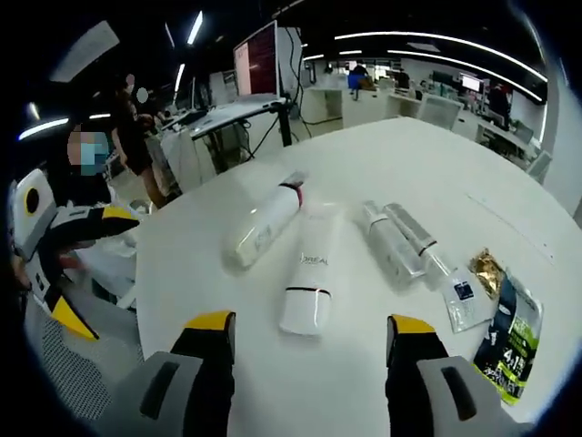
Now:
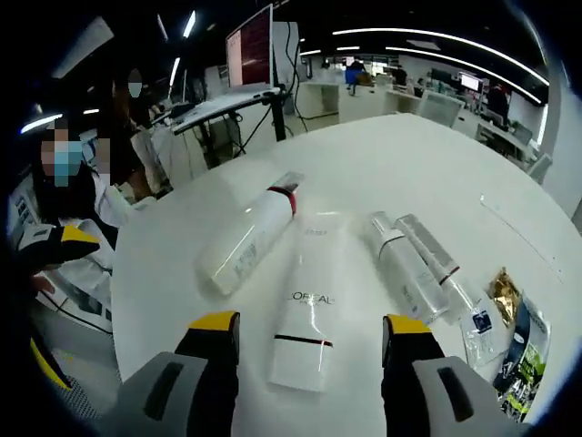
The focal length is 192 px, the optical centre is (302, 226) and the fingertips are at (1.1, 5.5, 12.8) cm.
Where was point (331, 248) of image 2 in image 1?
[330, 230]
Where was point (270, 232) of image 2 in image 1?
[280, 220]
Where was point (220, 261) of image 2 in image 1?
[242, 237]
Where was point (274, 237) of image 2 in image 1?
[283, 225]
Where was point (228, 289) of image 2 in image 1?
[248, 262]
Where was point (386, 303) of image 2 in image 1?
[375, 272]
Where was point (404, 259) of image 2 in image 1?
[387, 235]
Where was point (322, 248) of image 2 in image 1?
[322, 230]
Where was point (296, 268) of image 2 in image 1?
[301, 245]
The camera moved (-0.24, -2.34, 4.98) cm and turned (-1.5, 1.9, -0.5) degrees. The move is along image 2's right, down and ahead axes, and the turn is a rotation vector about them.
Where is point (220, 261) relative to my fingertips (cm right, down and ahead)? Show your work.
Match in image 1: (242, 237)
Lens distortion: too large to triangulate
Depth by eye ≈ 15.4 cm
Right of the camera ≈ -7.1 cm
Down from the camera ≈ 3.1 cm
From the fingertips = (right, down, depth) - fingertips = (-7.1, 3.1, 15.4) - (1.1, 5.5, 12.8) = (-8.2, -2.4, 2.6) cm
If I closed now, would that point be between the fingertips? no
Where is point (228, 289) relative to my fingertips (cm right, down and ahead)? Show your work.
Match in image 1: (248, 262)
Lens distortion: too large to triangulate
Depth by eye ≈ 16.2 cm
Right of the camera ≈ -6.9 cm
Down from the camera ≈ 5.9 cm
From the fingertips = (right, down, depth) - fingertips = (-6.9, 5.9, 16.2) - (1.1, 5.5, 12.8) = (-8.0, 0.4, 3.4) cm
If I closed now, would that point be between the fingertips? no
